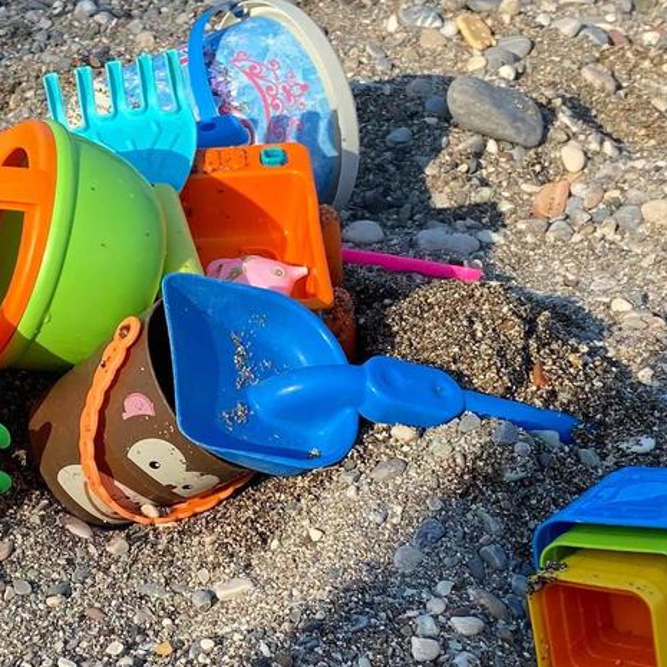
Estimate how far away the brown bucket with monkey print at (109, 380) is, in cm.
237.3
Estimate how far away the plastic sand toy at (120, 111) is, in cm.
289.8
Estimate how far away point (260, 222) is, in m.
2.803
